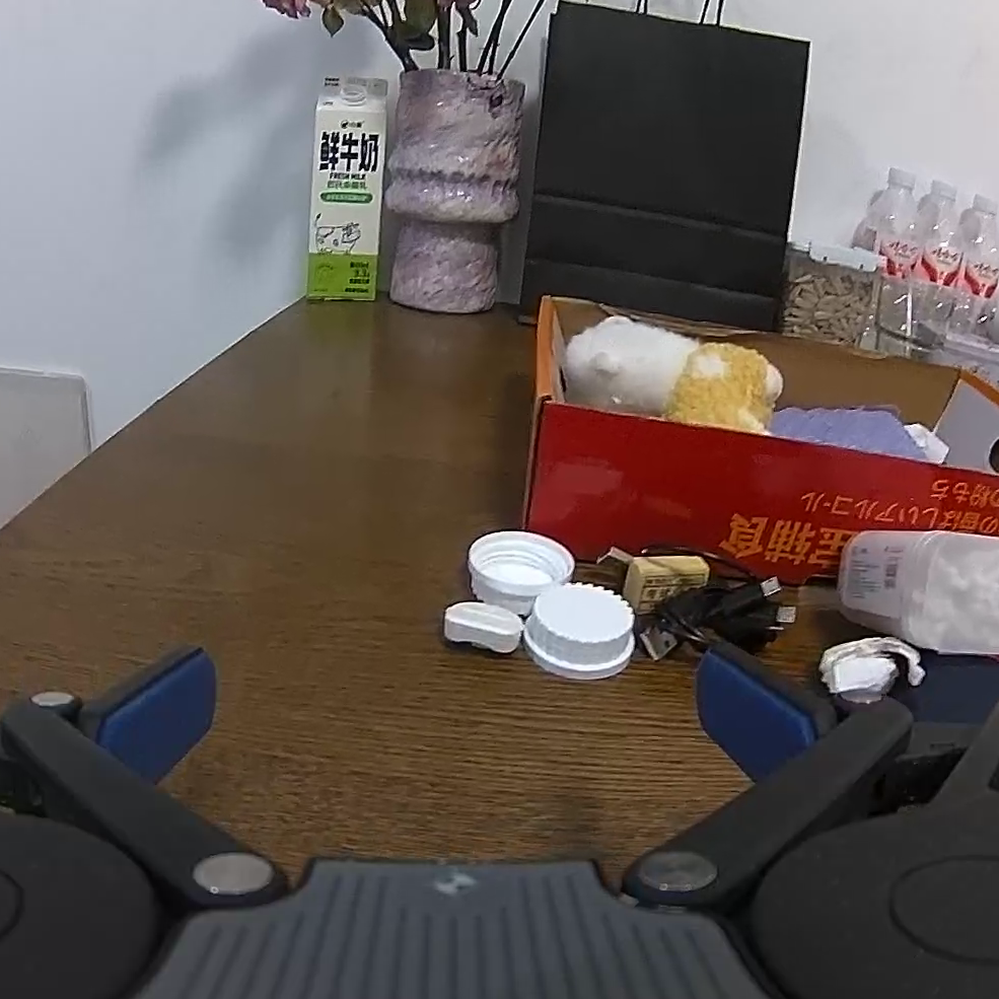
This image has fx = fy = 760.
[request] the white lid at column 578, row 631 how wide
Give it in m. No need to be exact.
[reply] 0.04
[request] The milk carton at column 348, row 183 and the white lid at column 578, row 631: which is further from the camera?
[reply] milk carton
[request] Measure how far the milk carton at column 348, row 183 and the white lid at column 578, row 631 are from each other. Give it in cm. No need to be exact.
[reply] 59
